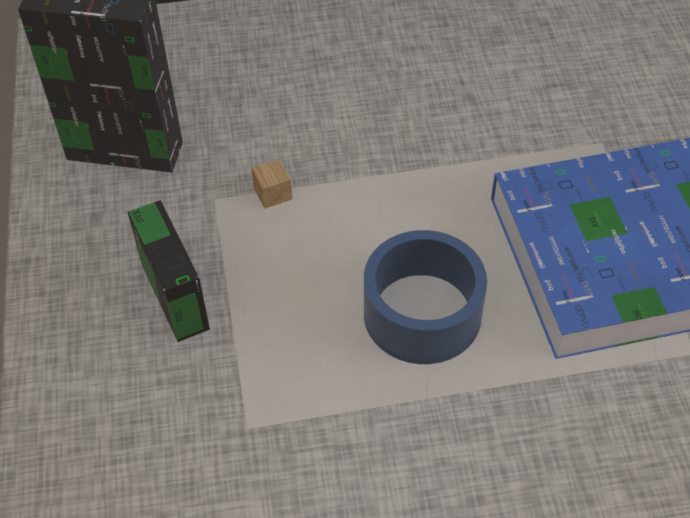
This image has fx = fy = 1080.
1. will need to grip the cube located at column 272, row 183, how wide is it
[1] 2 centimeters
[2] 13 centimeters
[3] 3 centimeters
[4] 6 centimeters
[3]
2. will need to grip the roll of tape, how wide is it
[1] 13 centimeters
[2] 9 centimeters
[2]
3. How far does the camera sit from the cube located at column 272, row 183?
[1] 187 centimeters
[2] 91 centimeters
[2]
